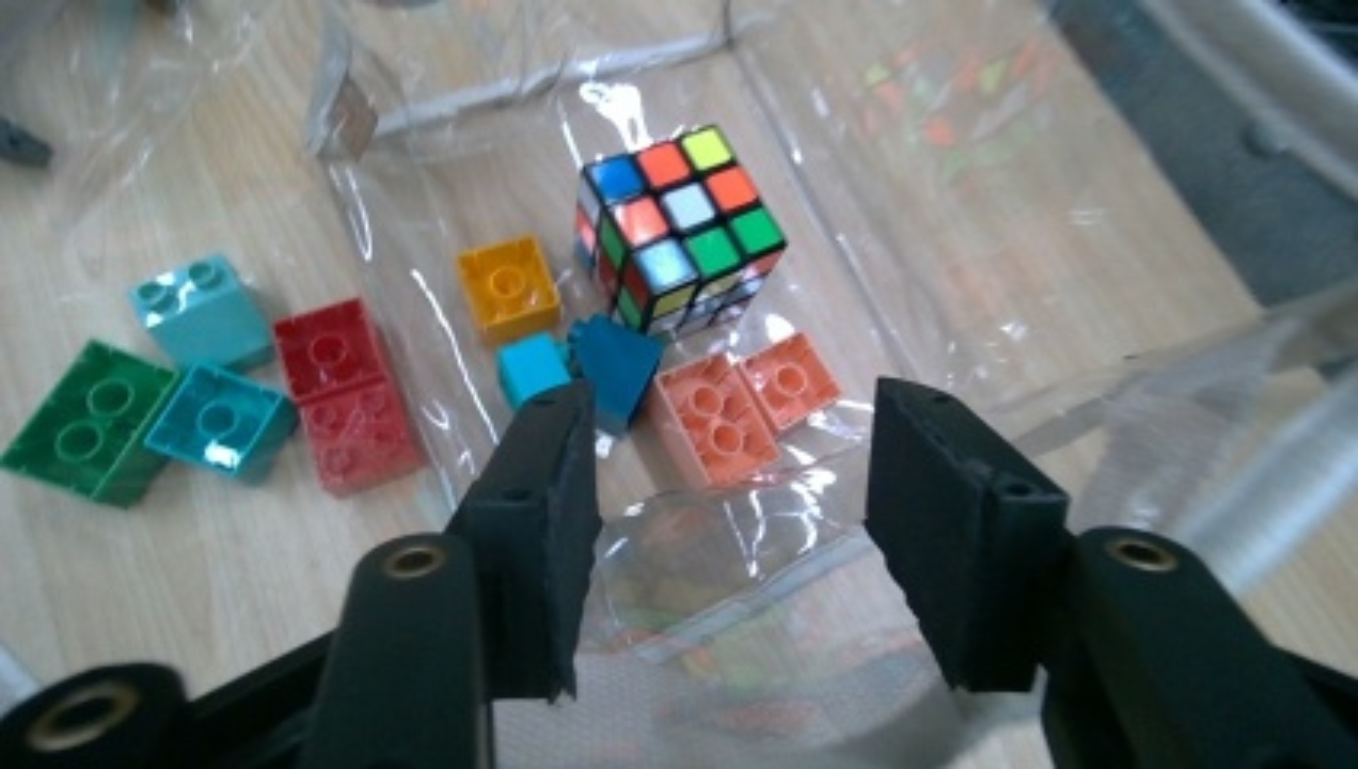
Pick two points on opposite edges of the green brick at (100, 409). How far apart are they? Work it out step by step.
Real size ≈ 4.7 cm
Edge pixels: (70, 490), (123, 352)
Apparent size = √((123 − 70)² + (490 − 352)²) = 148 px
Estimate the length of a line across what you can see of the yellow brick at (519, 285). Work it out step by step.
Real size ≈ 3.1 cm
Edge pixels: (470, 303), (549, 275)
Apparent size = √((549 − 470)² + (303 − 275)²) = 84 px
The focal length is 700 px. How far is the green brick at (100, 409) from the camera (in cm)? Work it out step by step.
Distance = focal length × real size ÷ apparent size = 700 × 4.7 ÷ 148 = 22.2 cm
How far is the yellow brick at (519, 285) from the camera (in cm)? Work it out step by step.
Distance = focal length × real size ÷ apparent size = 700 × 3.1 ÷ 84 = 25.8 cm
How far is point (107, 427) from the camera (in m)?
0.224
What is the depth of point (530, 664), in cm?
7.5
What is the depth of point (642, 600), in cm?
26.3
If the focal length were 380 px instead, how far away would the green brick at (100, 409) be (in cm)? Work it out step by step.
Distance = focal length × real size ÷ apparent size = 380 × 4.7 ÷ 148 = 12.1 cm
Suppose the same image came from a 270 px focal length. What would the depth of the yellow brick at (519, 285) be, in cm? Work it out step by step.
Distance = focal length × real size ÷ apparent size = 270 × 3.1 ÷ 84 = 10.0 cm
